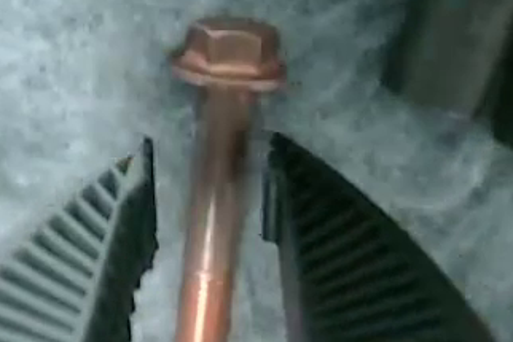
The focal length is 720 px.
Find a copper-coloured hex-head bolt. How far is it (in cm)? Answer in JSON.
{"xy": [230, 58], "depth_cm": 12.9}
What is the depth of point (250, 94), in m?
0.134
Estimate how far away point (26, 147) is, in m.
0.141
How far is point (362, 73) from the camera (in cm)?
14.0
